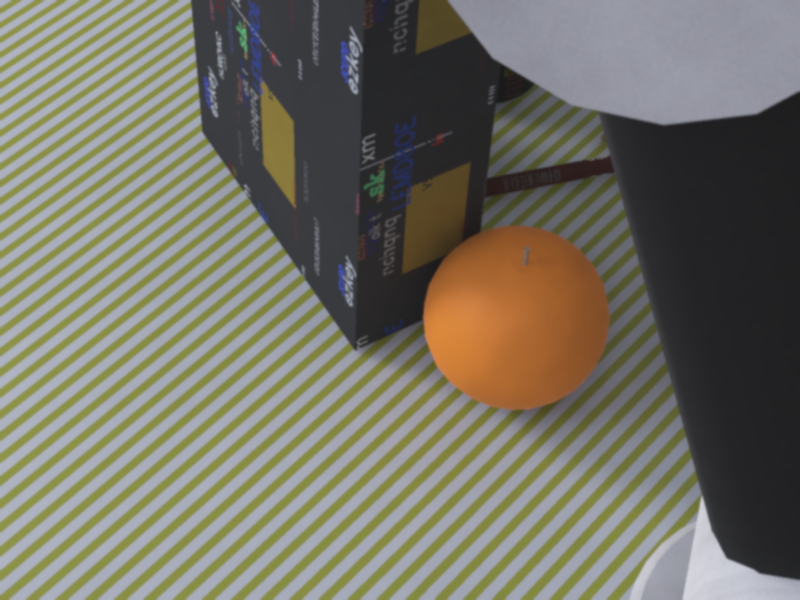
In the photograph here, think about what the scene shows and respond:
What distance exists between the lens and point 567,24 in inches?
13.40

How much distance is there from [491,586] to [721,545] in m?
0.151

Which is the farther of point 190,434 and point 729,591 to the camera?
point 190,434

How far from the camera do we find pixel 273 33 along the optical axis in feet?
2.173

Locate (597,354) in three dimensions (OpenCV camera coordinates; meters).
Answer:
(0.085, 0.023, 0.686)

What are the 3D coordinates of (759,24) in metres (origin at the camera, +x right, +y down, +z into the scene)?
(0.073, -0.056, 0.326)

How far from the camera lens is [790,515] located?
485 mm

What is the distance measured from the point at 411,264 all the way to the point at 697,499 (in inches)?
6.33

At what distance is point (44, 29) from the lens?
2.809 feet

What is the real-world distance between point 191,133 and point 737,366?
43.7 cm

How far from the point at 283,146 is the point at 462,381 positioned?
131 millimetres

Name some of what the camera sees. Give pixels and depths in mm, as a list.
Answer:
- pen (549,176): 794 mm

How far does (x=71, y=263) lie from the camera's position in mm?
760

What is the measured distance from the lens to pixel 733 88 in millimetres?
341

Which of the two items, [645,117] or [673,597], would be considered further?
[673,597]

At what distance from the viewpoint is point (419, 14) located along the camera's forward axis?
23.13 inches

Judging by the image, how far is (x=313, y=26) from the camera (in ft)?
2.032

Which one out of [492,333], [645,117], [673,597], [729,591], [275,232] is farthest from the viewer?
[275,232]
